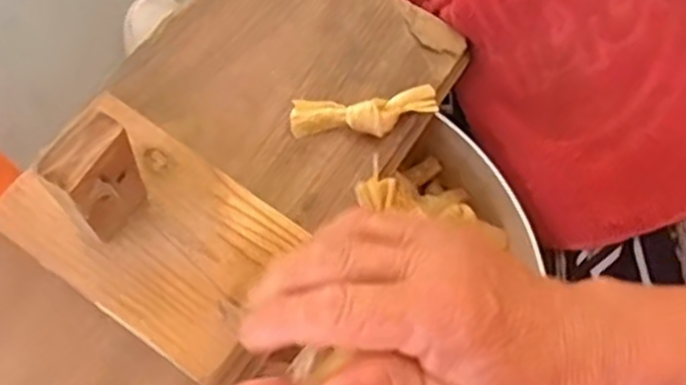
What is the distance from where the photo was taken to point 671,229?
412 mm

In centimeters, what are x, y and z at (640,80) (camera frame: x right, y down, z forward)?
(15.9, -6.0, 40.1)

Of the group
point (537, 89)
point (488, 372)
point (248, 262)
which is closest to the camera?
point (488, 372)

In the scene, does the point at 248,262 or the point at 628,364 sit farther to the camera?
the point at 248,262

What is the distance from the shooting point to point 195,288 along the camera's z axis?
0.374 m

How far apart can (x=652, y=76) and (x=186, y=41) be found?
262 mm

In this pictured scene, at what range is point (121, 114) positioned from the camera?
408mm

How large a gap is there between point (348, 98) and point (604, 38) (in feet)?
0.472

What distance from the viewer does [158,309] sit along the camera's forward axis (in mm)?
370

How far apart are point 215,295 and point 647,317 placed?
0.197 metres

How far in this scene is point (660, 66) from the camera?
1.316ft

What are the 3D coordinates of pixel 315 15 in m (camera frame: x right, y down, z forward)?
(-0.017, -0.106, 0.456)

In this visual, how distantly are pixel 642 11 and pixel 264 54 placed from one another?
0.212 metres

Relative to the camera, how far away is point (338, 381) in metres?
0.274

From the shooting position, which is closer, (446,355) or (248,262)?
(446,355)

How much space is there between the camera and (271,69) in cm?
44.1

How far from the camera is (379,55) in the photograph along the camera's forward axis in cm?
44.5

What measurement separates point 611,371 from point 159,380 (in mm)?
217

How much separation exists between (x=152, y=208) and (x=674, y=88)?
0.281 metres

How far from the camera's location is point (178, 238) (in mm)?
383

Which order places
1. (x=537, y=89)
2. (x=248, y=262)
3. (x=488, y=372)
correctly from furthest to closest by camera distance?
1. (x=537, y=89)
2. (x=248, y=262)
3. (x=488, y=372)

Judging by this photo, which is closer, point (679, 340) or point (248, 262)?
point (679, 340)

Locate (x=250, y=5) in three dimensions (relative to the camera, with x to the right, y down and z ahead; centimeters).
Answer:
(-5.5, -11.2, 45.5)
